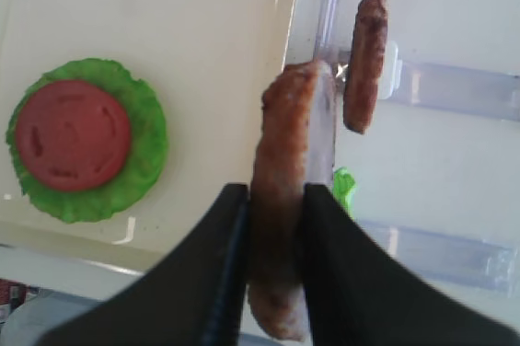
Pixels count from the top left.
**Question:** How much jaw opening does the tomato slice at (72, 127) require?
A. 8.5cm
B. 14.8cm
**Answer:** A.

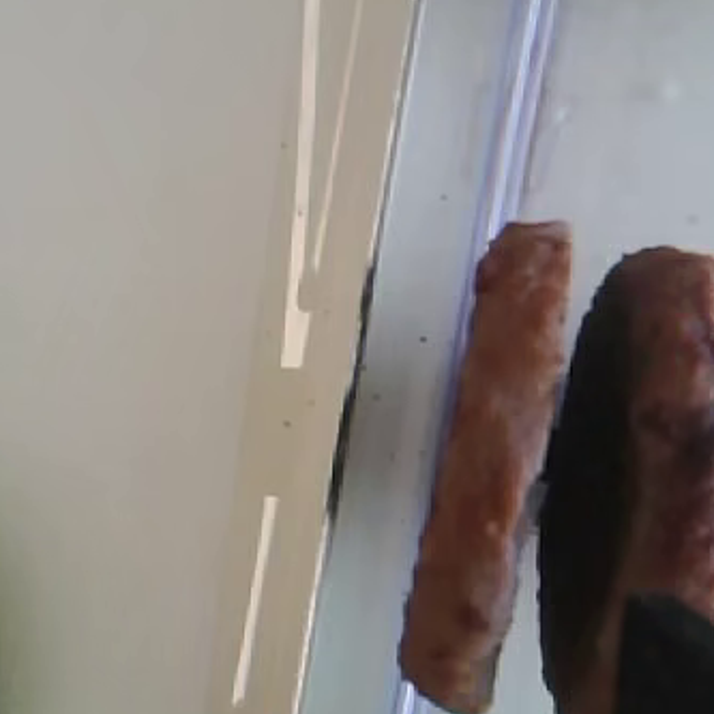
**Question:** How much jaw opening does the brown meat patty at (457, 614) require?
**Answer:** 1.4cm.

